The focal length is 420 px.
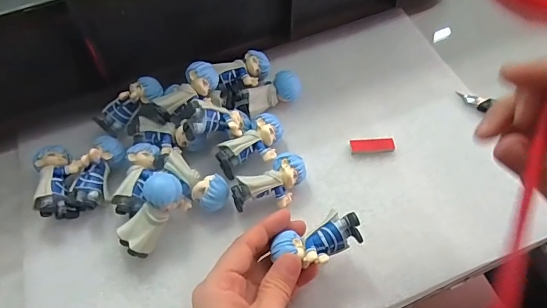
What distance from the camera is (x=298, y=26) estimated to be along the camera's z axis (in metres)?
0.40

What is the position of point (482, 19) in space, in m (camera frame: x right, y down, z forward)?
(0.245, -0.158, 0.488)

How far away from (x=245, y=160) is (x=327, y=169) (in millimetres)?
69

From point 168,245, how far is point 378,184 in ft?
0.57

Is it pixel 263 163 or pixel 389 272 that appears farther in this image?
pixel 263 163

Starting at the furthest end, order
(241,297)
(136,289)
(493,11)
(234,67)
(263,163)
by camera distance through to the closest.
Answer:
1. (493,11)
2. (234,67)
3. (263,163)
4. (136,289)
5. (241,297)

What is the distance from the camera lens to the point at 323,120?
378 mm

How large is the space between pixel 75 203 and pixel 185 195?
86 mm

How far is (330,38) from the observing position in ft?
1.42

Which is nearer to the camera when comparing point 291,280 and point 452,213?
point 291,280

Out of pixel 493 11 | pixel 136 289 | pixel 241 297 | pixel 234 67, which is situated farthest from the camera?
pixel 493 11

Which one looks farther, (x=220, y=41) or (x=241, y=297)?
(x=220, y=41)

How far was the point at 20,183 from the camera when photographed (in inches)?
13.77

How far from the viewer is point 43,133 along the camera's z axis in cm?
38.8

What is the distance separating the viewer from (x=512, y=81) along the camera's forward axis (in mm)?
202

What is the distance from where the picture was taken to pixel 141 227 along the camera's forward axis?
298 millimetres

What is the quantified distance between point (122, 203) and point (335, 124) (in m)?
0.19

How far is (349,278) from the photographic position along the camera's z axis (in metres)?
0.30

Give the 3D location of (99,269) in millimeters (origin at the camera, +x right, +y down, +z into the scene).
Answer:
(-129, 85, 307)

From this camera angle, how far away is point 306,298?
0.961 feet

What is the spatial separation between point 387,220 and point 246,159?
12.1 centimetres

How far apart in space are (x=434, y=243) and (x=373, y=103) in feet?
0.46

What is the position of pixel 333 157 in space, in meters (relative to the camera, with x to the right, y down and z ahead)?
(0.052, 0.003, 0.355)
